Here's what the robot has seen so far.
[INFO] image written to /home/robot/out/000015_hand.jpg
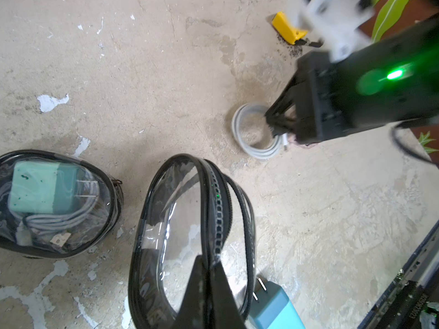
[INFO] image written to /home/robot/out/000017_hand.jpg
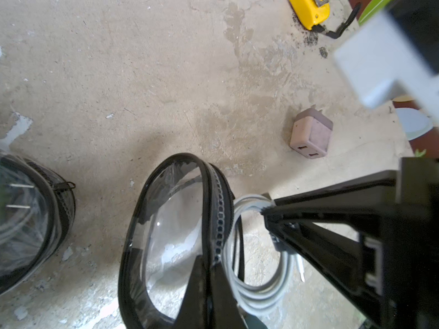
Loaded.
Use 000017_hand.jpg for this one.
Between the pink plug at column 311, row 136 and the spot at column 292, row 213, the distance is 0.126 m.
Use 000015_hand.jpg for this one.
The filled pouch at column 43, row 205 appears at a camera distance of 0.144 m.
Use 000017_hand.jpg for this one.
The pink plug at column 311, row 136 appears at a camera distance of 0.223 m.
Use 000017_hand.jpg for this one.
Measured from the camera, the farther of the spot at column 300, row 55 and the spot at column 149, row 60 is the spot at column 300, row 55.
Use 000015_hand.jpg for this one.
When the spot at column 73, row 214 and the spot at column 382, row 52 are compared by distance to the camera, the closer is the spot at column 382, row 52.
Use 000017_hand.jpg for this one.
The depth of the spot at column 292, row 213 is 0.129 m.
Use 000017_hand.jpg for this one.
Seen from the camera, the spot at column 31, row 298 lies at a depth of 0.119 m.
